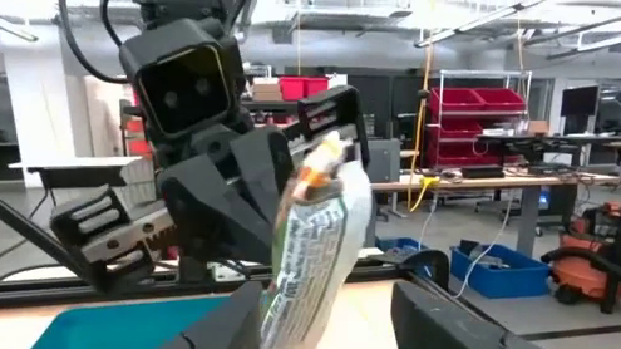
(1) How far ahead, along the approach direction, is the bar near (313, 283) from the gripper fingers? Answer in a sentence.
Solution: Only counting the approach direction, the bar near (313, 283) is forward of the fingertip plane by 2.8 centimeters.
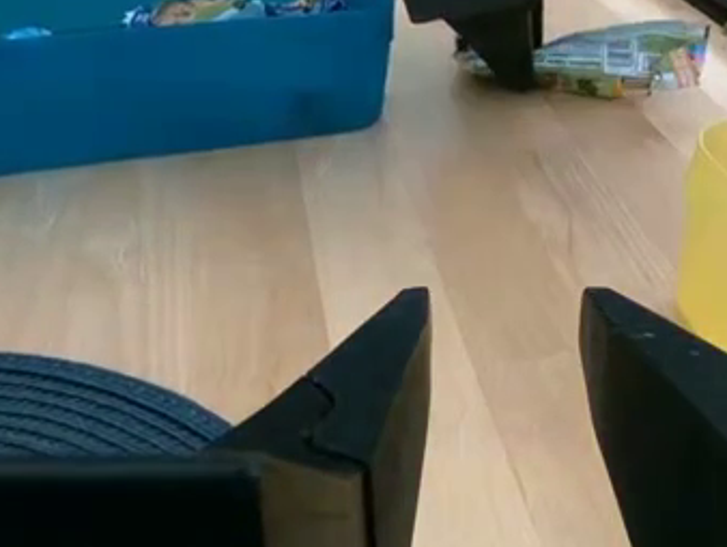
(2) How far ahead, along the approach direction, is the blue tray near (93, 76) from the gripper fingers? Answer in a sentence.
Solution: Only counting the approach direction, the blue tray near (93, 76) is forward of the fingertip plane by 20.1 centimeters.
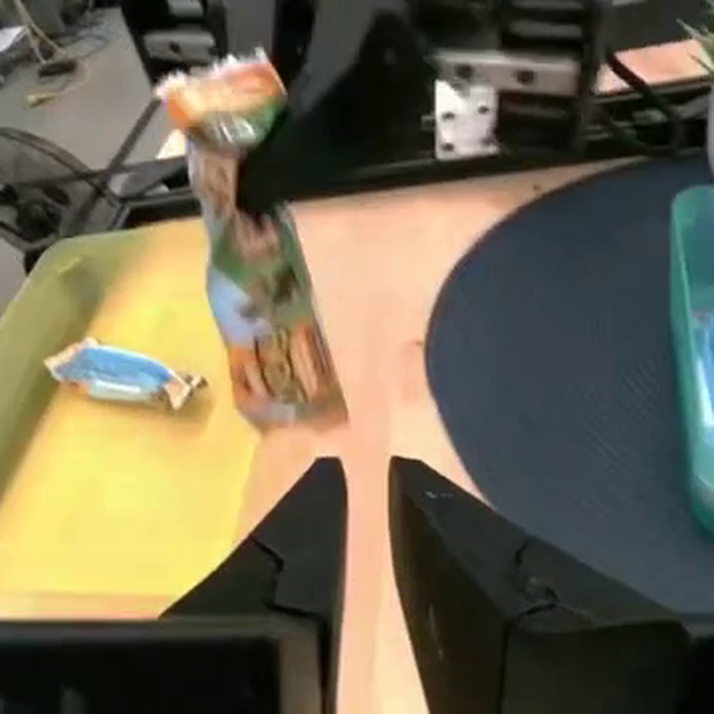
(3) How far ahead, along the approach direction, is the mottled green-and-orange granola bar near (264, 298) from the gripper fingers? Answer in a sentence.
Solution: Only counting the approach direction, the mottled green-and-orange granola bar near (264, 298) is forward of the fingertip plane by 11.0 centimeters.
